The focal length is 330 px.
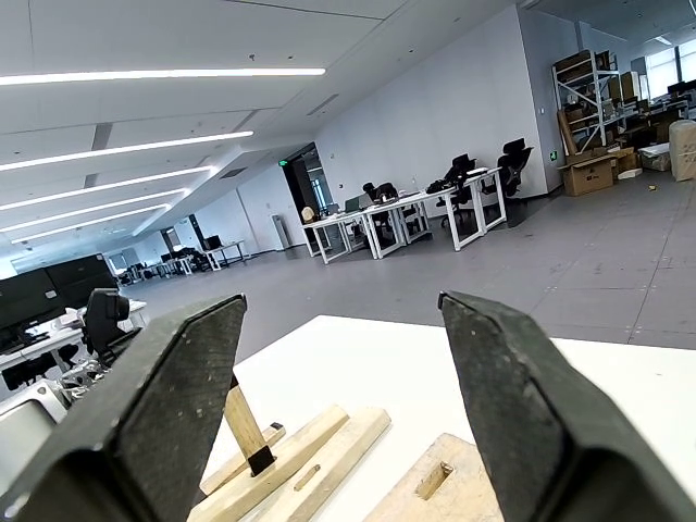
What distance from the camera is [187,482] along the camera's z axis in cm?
7.6

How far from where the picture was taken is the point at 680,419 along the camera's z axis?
10.73 inches

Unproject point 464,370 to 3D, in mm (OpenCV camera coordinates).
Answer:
(30, 22, 82)

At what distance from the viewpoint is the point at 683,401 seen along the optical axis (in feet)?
0.94

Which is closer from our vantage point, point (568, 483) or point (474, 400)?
point (568, 483)

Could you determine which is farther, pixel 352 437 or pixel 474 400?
pixel 352 437

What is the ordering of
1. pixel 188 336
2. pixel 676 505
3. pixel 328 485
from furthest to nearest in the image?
pixel 328 485
pixel 188 336
pixel 676 505

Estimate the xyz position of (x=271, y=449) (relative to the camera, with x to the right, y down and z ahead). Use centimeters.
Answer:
(-8.5, 19.7, 39.2)

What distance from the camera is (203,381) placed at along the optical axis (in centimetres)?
7.5

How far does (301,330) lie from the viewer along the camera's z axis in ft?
2.61

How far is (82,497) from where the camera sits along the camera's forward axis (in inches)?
2.89

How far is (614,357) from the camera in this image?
37.4cm

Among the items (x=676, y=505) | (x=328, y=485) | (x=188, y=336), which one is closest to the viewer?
(x=676, y=505)

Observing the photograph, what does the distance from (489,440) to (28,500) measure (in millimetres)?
98

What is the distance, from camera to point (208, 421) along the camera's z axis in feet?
0.25

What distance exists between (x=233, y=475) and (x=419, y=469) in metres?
0.22

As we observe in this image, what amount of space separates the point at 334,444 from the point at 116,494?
0.32 metres

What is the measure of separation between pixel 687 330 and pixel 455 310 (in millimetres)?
1900

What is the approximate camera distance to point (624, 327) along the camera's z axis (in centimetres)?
151.1

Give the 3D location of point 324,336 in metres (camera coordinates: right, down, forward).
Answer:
(-0.041, 0.118, 0.720)

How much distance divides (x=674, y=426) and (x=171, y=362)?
1.251 ft

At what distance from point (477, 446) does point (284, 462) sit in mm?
343

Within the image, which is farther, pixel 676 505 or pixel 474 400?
pixel 474 400
